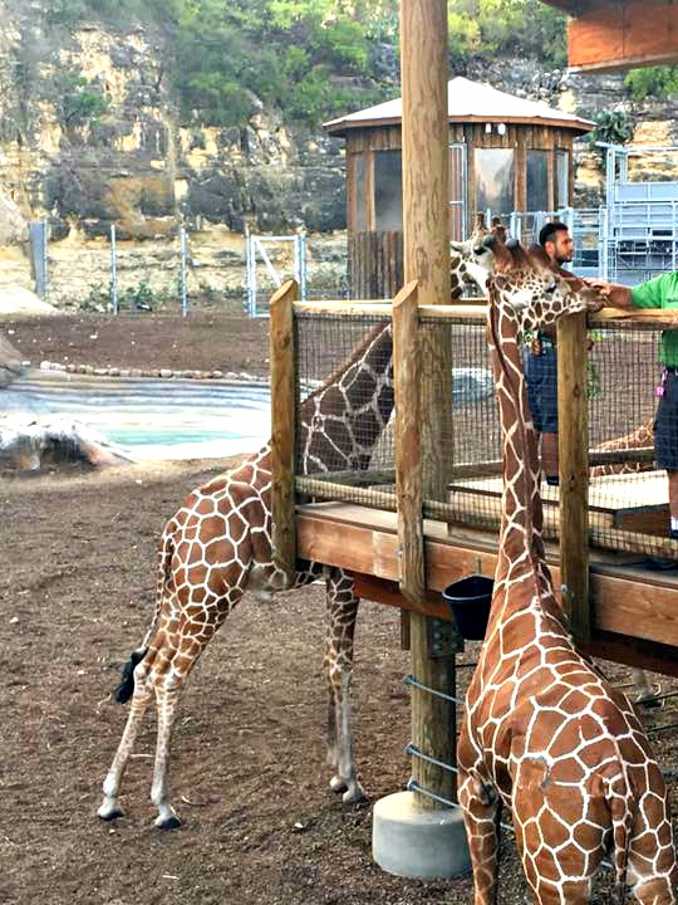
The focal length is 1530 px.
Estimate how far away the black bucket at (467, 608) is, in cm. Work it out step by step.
Edge pixels: (473, 575), (473, 641)
True span: about 23.6 cm
Apparent span = 641 - 575 = 66 px
Depth = focal length * true span / apparent span = 1530 * 23.6 / 66 = 547.1 cm
